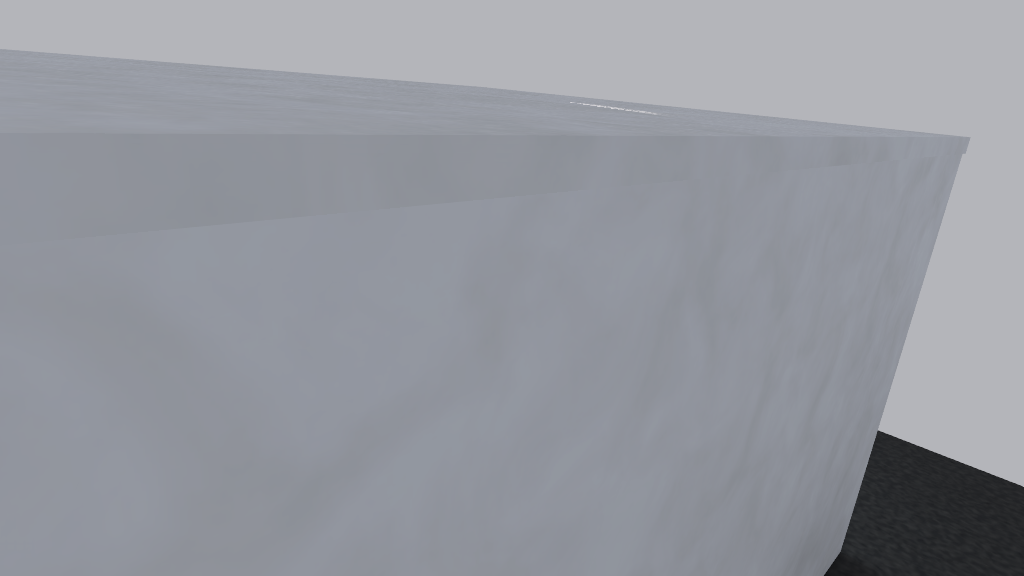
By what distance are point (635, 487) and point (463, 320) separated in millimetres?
754

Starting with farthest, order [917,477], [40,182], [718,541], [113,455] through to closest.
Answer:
[917,477]
[718,541]
[113,455]
[40,182]

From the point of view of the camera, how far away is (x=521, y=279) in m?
0.893

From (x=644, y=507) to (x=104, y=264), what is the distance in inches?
49.17

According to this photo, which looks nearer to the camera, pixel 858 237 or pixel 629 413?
pixel 629 413

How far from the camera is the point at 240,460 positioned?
647mm

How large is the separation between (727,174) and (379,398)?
870mm

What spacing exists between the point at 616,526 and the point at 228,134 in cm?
114.7

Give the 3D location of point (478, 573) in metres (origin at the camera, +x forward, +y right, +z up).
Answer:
(1.024, -0.055, -0.467)

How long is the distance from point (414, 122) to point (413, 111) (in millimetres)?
260

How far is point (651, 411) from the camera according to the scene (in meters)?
1.327

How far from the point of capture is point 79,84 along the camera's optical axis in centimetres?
101.5

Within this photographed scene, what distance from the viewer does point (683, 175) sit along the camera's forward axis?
3.758 ft

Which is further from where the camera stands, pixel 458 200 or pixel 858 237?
pixel 858 237

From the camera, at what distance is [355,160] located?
0.646 metres

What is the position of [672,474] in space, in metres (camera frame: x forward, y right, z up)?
(1.511, 0.388, -0.451)

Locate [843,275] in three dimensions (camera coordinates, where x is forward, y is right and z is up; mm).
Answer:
(2122, 1125, 42)

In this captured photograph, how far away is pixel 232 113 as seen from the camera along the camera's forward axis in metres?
0.748

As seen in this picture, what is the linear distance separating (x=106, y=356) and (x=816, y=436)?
8.434 ft

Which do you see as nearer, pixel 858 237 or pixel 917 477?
pixel 858 237

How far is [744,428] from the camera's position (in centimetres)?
181.2

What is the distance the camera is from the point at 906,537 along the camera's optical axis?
400.5cm

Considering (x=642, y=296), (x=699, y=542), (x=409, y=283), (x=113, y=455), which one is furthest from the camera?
(x=699, y=542)
